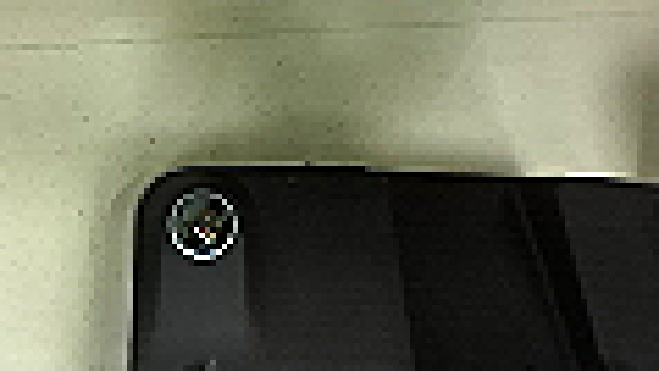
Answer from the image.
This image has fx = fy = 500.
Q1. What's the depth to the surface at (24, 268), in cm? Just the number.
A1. 63.9

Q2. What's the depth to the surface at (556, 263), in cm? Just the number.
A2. 55.0

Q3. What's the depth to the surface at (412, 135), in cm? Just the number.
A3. 86.7

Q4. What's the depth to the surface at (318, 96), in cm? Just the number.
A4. 82.5

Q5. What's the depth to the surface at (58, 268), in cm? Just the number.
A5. 65.0

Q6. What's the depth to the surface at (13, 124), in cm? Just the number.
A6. 67.1

